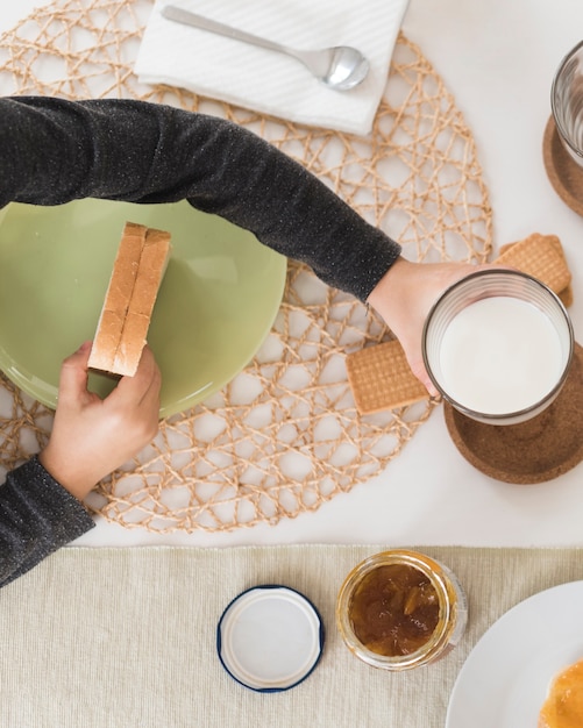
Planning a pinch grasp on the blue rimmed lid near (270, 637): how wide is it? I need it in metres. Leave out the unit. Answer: 0.070
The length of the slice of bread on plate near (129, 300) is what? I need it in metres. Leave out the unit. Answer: 0.094
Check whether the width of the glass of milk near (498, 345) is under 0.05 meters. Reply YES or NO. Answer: NO
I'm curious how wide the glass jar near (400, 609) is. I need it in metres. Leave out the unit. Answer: 0.074
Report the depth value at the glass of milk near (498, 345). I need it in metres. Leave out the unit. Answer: 0.750
